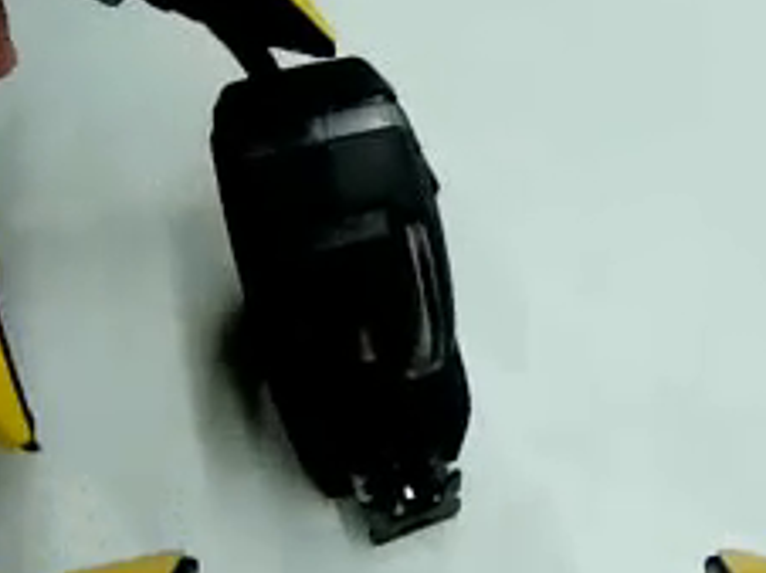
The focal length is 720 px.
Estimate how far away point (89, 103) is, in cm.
29.9
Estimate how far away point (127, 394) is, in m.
0.193
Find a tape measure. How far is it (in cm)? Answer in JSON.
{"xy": [347, 269], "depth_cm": 14.1}
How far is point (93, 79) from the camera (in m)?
0.313
